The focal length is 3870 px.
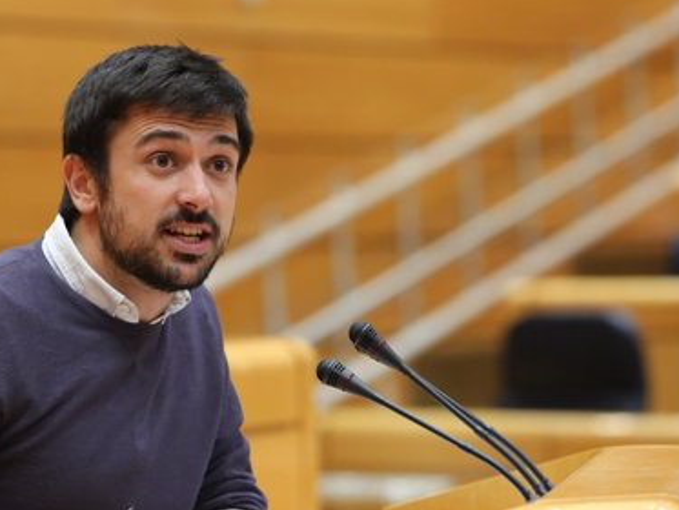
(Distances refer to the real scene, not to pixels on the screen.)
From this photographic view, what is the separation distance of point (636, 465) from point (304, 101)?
32.8ft

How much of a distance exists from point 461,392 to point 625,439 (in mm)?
4713

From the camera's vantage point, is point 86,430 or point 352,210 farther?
point 352,210

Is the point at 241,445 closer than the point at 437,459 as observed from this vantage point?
Yes

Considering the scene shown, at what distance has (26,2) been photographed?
11976 mm

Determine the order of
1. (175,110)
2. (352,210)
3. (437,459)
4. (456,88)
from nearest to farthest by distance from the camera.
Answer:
1. (175,110)
2. (437,459)
3. (352,210)
4. (456,88)

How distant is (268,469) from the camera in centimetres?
665

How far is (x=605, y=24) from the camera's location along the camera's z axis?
51.8 ft

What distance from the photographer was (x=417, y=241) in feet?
46.5

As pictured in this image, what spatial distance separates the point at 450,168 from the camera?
14.5m

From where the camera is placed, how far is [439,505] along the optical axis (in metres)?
4.19

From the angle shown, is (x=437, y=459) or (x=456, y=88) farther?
(x=456, y=88)

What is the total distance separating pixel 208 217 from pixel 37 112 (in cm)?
842

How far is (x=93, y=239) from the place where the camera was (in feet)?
12.5

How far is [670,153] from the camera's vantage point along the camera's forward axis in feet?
52.3

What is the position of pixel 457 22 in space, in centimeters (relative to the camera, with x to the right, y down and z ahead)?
(45, -88, 1472)

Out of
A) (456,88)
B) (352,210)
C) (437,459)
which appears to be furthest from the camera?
(456,88)

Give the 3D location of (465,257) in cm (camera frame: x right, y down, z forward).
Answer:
(47, 1, 1462)

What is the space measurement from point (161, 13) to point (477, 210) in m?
2.25

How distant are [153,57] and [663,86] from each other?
1255 cm

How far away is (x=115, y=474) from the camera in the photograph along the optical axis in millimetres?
3699

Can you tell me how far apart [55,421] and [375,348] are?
37 centimetres

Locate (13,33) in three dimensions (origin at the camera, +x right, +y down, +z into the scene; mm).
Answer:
(-1002, -680, 11897)
